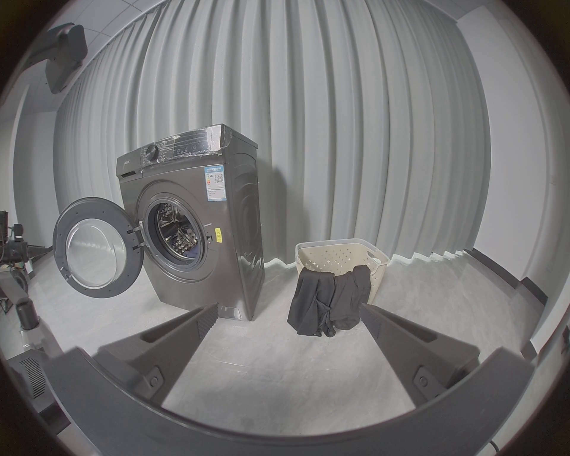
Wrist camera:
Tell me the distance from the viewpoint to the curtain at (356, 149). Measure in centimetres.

83.4

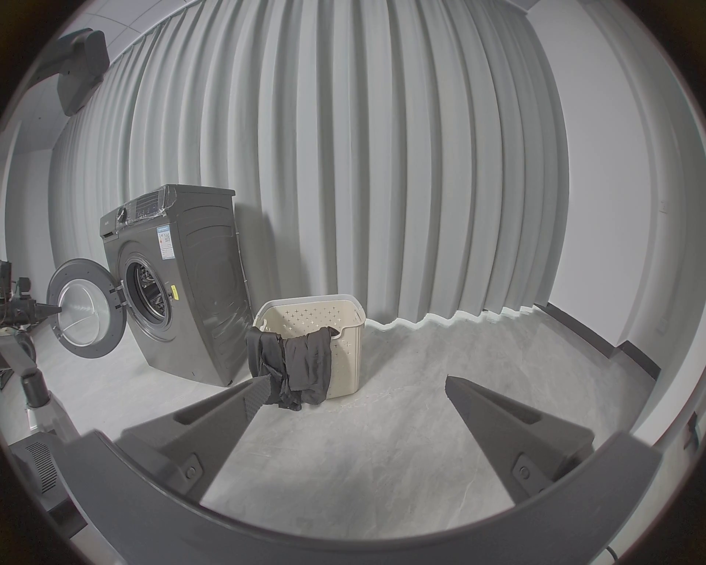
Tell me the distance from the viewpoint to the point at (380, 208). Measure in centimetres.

96.3

